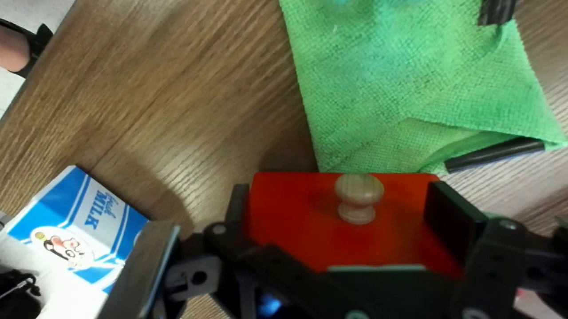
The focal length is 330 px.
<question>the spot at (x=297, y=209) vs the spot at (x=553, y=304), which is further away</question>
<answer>spot at (x=297, y=209)</answer>
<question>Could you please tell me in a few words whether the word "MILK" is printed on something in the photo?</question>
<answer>Yes, on the blue-and-white carton</answer>
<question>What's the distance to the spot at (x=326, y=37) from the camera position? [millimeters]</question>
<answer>164</answer>
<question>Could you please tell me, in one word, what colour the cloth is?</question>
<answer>Green</answer>
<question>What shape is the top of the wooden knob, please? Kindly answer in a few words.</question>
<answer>Rounded, like a mushroom cap</answer>
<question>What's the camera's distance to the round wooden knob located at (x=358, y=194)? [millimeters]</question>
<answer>159</answer>
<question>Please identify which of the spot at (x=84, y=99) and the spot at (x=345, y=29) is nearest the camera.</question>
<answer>spot at (x=345, y=29)</answer>
